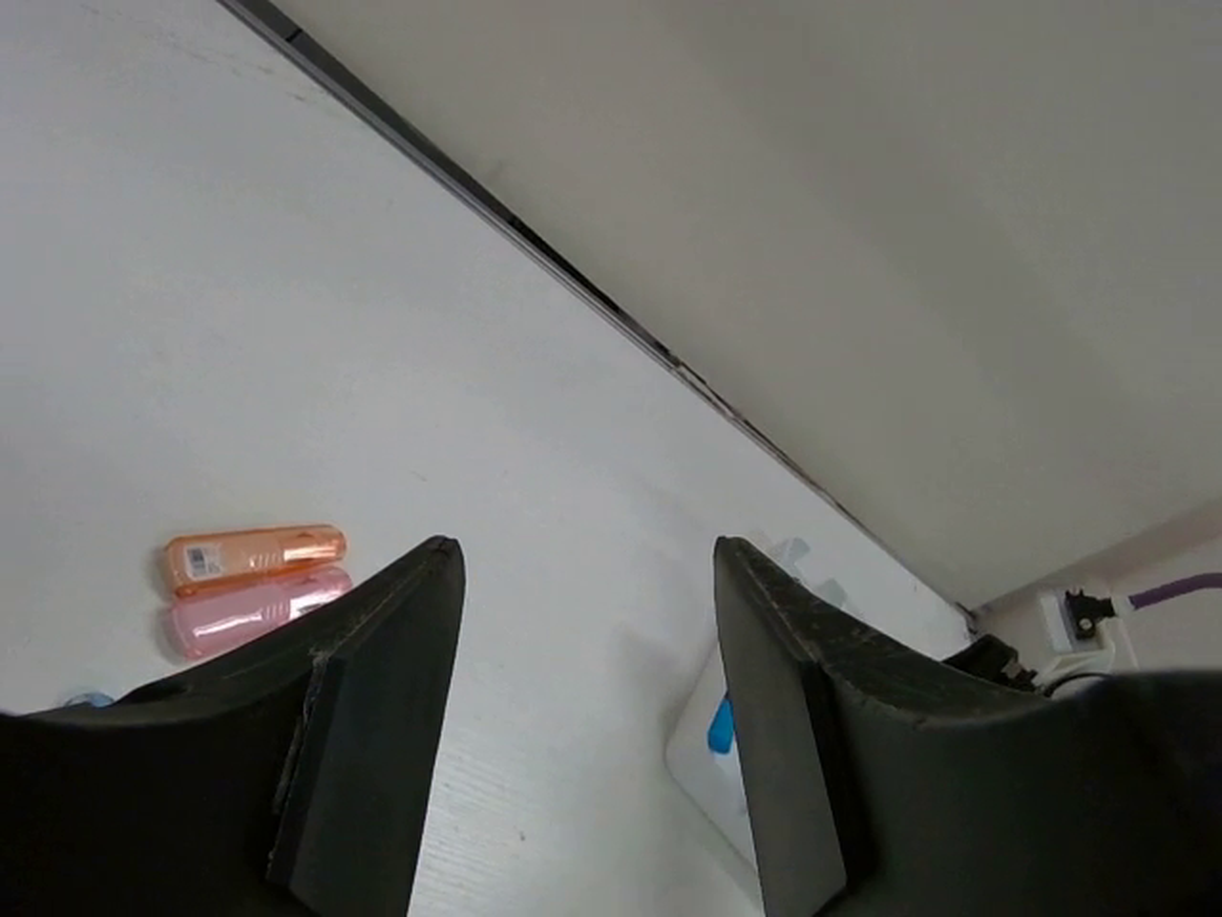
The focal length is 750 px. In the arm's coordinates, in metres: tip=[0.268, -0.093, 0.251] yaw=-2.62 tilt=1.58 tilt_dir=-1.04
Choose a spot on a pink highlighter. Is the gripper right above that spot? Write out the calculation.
Pink highlighter: at (214, 621)
Where the gripper would land: (197, 815)
Offset right in the image: about -0.022 m (measured in the arm's xy plane; from this camera angle, the point appears right of the landing spot)
Offset up in the image: about 0.072 m
Image right, in the arm's axes = (cos(yaw), sin(yaw)) = (cos(-2.62), sin(-2.62)) = (-0.867, -0.498)
Image up, in the arm's axes = (-sin(yaw), cos(yaw)) = (0.498, -0.867)
Move = offset right * image right + offset up * image up = -0.022 * (-0.867, -0.498) + 0.072 * (0.498, -0.867) = (0.055, -0.051) m
New position = tip + move = (0.268, -0.093) + (0.055, -0.051) = (0.323, -0.144) m
Length of the move = sqrt(0.055^2 + (-0.051)^2) = 0.075 m
Lined up (within 0.02 m)? 0.075 >= 0.02, so no
